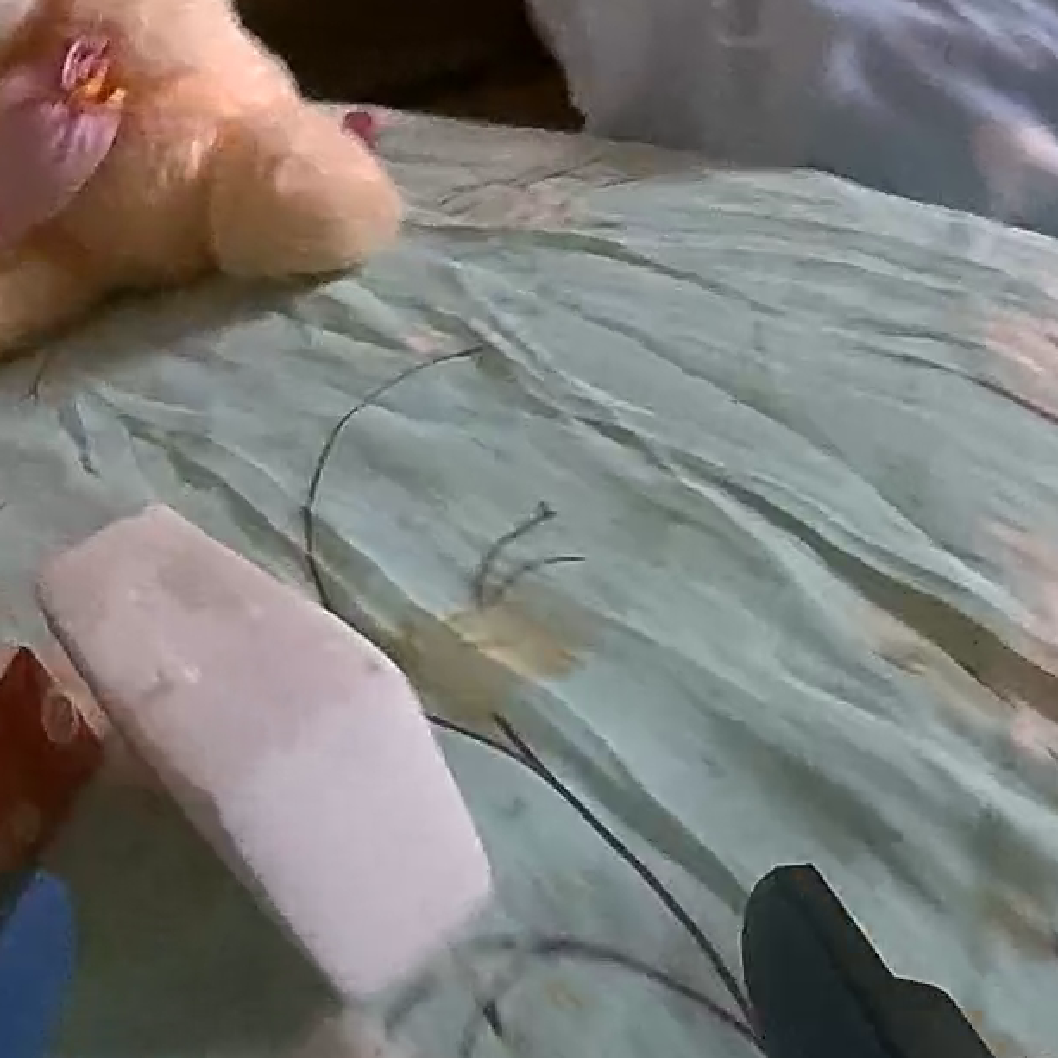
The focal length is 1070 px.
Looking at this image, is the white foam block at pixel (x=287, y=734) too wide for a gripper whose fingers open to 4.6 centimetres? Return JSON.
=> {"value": false}
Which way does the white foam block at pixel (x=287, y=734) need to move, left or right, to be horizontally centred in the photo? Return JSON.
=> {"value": "right"}
